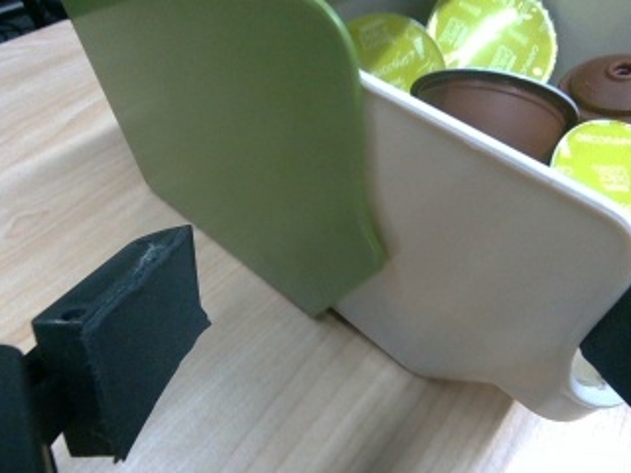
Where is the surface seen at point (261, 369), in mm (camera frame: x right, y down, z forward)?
(-21, 52, 168)

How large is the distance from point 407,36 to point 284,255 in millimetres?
98

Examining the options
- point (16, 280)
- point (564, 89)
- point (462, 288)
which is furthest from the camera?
point (16, 280)

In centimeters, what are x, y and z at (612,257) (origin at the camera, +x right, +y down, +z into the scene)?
(4.7, 0.3, 6.5)

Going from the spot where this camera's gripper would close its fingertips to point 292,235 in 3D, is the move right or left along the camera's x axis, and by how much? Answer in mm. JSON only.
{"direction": "left", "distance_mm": 24}

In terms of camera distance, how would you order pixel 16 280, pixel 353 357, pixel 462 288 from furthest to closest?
pixel 16 280, pixel 353 357, pixel 462 288

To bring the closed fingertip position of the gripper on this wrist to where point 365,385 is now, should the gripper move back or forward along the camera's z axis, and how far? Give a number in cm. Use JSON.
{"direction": "forward", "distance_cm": 4.9}

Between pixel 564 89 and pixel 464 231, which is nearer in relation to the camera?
pixel 464 231

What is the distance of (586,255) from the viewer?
0.067 metres

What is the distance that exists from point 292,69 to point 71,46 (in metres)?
0.318

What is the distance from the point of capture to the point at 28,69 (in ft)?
1.028

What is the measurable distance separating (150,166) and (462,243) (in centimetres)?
16.2

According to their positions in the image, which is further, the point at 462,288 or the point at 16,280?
the point at 16,280

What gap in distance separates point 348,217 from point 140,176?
0.165 m

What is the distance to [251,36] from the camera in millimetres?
97

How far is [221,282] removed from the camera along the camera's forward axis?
0.635ft

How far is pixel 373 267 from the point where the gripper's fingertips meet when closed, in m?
0.007

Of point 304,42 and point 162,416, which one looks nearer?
point 304,42

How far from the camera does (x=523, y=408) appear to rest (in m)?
0.154

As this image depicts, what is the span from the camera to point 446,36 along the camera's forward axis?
0.548 feet

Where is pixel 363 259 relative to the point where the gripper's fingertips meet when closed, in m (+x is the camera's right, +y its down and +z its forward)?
(-0.003, -0.001, 0.008)

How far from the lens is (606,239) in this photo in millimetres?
63

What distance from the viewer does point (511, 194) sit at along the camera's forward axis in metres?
0.070

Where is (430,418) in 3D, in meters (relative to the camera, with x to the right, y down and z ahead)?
(0.042, 0.067, 0.154)

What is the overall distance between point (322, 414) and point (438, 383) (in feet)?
0.151

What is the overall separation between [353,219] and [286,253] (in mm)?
50

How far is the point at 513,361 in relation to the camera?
9.9 centimetres
